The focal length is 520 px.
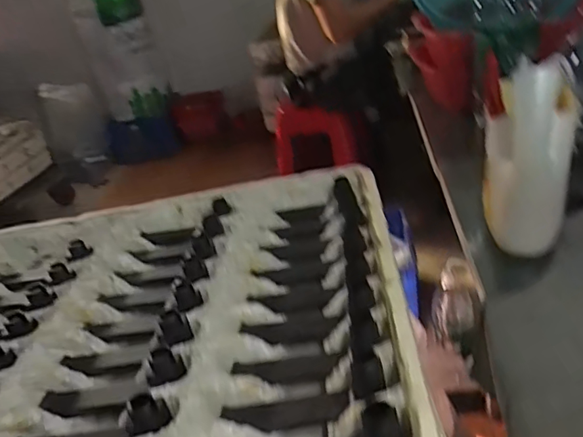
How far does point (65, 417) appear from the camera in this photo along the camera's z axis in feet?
1.483

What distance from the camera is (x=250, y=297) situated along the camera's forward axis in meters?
0.522

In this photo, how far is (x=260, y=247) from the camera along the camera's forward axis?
602 millimetres

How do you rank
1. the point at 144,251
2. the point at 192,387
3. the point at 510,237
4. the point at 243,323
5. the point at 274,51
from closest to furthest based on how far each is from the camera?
1. the point at 192,387
2. the point at 243,323
3. the point at 510,237
4. the point at 144,251
5. the point at 274,51

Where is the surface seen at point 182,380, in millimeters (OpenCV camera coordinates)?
(-87, 131, 428)

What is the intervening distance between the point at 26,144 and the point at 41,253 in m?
1.920

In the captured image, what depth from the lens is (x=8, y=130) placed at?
247.9 centimetres

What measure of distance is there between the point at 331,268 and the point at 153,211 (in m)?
0.289

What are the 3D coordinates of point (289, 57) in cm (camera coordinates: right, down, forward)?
(-0.4, -55.0, 179.0)

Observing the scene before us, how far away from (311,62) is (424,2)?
28.49 inches

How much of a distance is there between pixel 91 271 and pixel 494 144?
1.558 feet

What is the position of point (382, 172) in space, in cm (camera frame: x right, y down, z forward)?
(33.8, -17.2, 192.1)

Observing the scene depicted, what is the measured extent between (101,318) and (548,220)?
481 mm

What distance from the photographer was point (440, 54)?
2.970 ft

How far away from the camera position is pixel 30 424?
0.433 meters

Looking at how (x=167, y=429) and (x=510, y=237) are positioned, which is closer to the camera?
(x=167, y=429)

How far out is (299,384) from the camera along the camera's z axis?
0.429 metres

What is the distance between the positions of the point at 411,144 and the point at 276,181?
4.241 ft

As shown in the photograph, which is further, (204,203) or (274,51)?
(274,51)

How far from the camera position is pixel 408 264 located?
1.428m

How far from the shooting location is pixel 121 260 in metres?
0.645

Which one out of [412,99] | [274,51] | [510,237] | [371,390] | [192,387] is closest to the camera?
[371,390]

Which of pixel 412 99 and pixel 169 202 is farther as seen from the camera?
pixel 412 99
